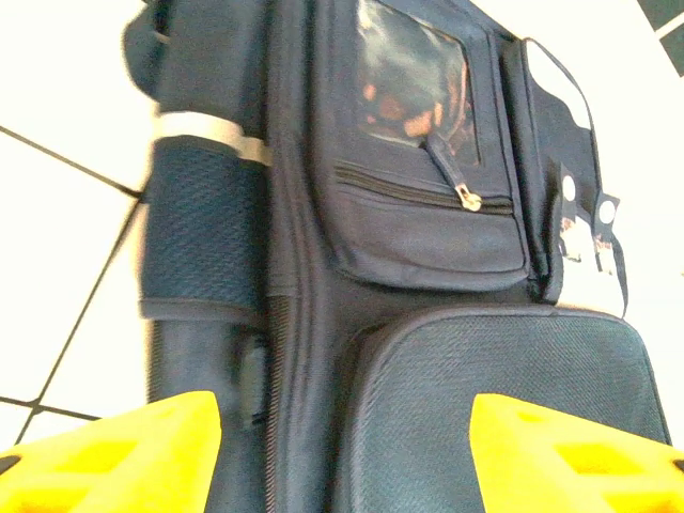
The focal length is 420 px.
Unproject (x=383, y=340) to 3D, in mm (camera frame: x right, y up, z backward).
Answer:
(16, -31, -160)

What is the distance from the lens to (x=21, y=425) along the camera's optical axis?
167 mm

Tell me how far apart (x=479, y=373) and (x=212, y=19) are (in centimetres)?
19.8

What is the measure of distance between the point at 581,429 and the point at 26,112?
23.1cm

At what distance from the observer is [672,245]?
0.671 m

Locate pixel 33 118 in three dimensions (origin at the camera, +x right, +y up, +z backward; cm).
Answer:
(-13.6, 6.2, -18.5)

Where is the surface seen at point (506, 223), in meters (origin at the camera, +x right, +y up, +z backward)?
(0.087, 0.018, -0.222)

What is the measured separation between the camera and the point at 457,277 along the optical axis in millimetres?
195

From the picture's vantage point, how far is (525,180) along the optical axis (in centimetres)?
24.3

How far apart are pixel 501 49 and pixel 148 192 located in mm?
251

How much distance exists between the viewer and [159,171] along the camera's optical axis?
170 mm

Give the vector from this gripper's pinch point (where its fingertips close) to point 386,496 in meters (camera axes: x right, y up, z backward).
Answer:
(0.015, -0.049, -0.054)

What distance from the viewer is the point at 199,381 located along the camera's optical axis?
164 mm

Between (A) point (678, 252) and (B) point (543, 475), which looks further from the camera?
(A) point (678, 252)

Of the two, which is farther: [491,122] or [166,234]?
[491,122]

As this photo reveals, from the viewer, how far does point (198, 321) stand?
16.5 centimetres

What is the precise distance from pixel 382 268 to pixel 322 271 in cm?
2.5

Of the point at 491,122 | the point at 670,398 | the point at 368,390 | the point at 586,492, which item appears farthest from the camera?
the point at 670,398

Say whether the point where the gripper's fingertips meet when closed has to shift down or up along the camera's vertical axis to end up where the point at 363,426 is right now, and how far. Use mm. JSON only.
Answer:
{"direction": "down", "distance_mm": 24}

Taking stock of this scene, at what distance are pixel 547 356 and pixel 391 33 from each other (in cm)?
18.6

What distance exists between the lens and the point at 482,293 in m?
0.212

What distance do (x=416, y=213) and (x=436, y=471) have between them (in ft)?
0.354

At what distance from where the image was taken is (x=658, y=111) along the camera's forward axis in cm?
47.0

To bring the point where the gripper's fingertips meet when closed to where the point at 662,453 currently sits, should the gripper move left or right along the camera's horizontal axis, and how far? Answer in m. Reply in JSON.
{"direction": "right", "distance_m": 0.049}

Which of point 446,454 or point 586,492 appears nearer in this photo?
point 586,492

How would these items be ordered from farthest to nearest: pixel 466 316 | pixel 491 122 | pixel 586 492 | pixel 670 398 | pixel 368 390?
1. pixel 670 398
2. pixel 491 122
3. pixel 466 316
4. pixel 368 390
5. pixel 586 492

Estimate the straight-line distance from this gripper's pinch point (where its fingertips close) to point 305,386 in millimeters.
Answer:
68
